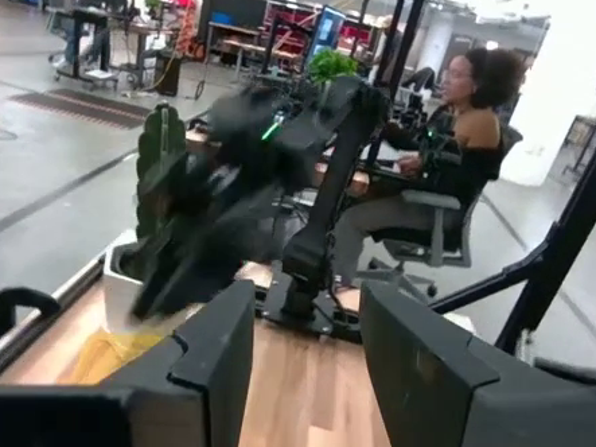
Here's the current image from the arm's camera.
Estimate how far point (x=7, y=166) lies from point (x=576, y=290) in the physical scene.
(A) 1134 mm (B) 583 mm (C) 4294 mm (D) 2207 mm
C

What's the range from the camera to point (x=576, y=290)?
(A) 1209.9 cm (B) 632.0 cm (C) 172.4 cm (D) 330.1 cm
D

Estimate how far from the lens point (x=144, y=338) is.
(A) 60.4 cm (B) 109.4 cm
A

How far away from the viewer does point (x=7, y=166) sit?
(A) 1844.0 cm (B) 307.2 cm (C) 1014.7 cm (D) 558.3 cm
B

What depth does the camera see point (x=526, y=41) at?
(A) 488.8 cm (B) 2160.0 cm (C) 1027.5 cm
A

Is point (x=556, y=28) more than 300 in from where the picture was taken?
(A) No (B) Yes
A

